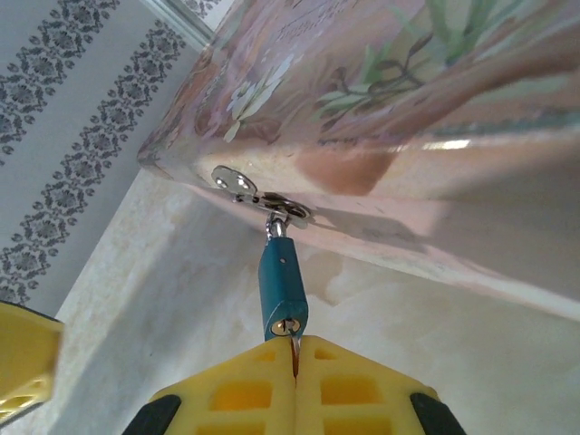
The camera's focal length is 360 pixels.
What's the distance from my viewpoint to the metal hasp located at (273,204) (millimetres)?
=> about 117 mm
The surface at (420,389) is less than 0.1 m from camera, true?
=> yes
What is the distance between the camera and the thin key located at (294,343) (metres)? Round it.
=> about 0.09 m
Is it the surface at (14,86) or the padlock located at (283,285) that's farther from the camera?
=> the surface at (14,86)
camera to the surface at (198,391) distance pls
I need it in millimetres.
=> about 65 mm
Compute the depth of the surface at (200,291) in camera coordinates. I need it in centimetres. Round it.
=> about 25 cm
